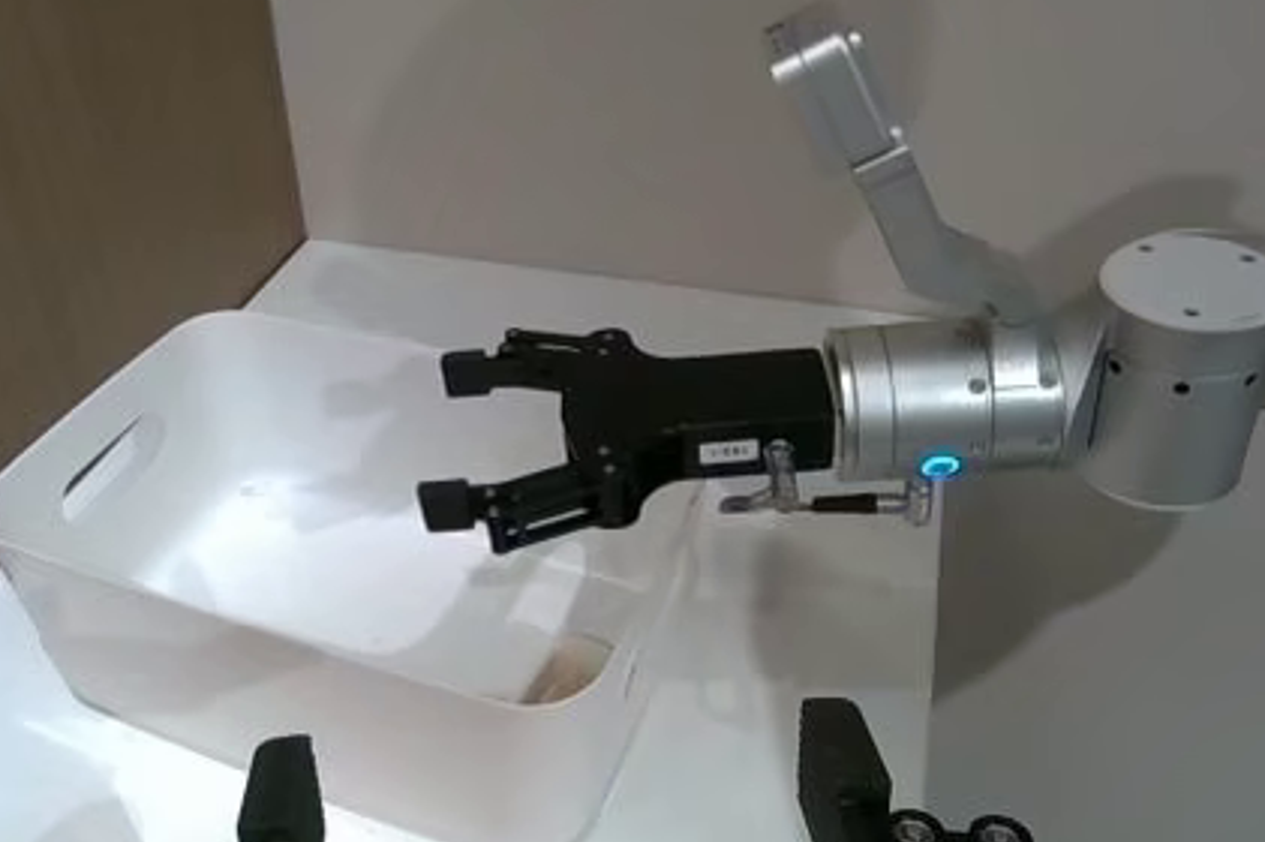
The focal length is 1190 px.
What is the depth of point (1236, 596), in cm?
84.2
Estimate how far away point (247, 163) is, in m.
0.85
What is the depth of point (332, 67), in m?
0.85
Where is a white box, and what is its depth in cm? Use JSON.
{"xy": [214, 548], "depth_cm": 65.9}
